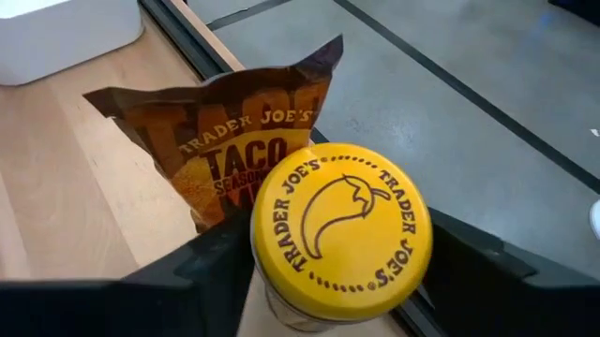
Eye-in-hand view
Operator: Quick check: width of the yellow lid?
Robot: 0.045 meters
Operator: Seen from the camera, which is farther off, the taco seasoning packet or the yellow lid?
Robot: The taco seasoning packet
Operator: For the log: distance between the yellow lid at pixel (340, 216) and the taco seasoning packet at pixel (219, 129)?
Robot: 0.053 meters
